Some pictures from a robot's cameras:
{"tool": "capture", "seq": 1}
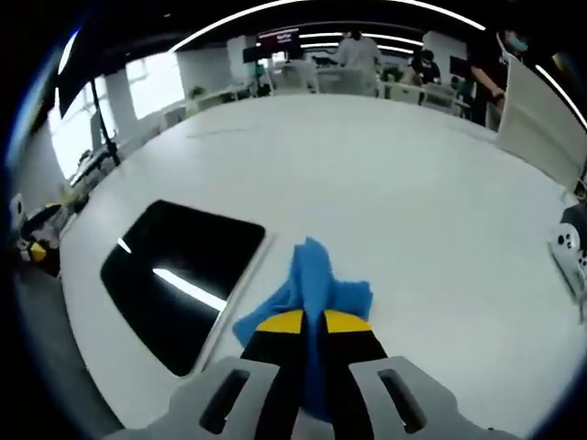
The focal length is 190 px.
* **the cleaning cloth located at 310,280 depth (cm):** 12
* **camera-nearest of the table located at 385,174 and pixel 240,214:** pixel 240,214
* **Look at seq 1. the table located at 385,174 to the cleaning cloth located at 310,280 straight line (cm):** 19
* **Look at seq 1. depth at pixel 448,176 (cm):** 24
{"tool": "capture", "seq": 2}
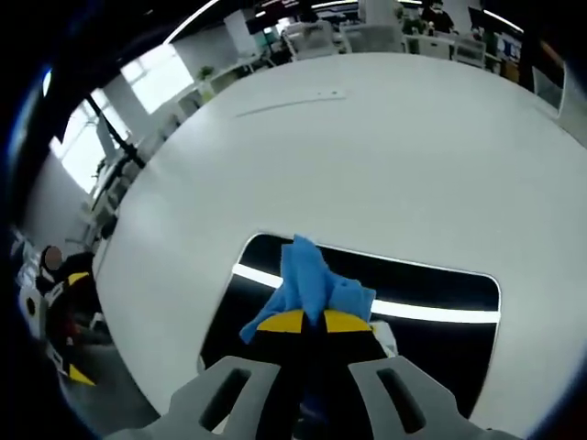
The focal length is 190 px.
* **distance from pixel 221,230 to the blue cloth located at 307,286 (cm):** 14
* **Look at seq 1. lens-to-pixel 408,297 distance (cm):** 13
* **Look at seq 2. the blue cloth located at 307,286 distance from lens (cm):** 11
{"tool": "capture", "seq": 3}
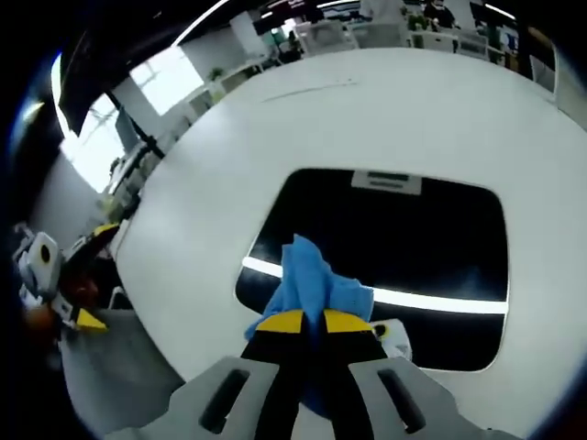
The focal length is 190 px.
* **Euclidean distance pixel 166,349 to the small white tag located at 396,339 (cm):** 25
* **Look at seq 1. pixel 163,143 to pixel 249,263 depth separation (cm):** 39
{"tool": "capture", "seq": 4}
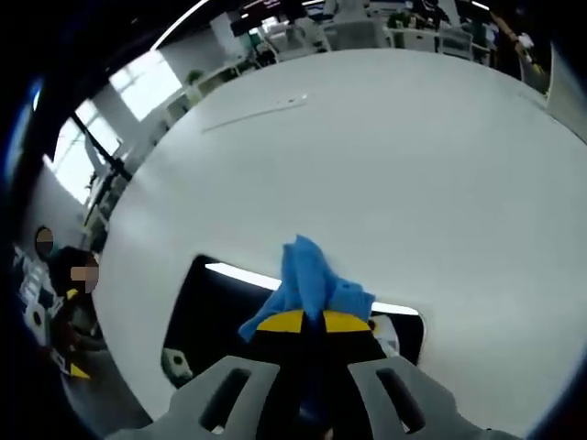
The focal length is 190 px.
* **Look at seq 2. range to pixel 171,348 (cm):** 15
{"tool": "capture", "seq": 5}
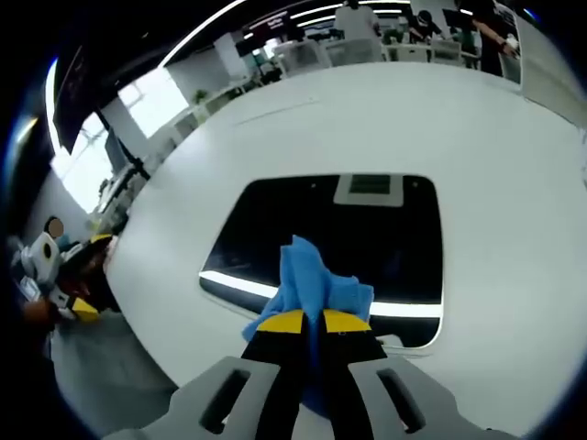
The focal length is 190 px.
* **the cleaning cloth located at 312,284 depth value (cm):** 12
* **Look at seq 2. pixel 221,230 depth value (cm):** 21
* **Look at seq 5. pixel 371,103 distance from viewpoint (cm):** 32
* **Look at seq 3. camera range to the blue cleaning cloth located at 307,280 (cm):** 12
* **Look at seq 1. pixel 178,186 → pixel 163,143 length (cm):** 49
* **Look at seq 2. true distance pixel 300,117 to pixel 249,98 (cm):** 32
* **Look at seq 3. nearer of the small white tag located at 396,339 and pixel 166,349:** small white tag located at 396,339
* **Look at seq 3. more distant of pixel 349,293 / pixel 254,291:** pixel 254,291
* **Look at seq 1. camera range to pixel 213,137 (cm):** 45
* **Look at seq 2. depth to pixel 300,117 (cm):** 30
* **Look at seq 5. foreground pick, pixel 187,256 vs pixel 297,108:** pixel 187,256
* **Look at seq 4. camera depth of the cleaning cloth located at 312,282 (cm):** 12
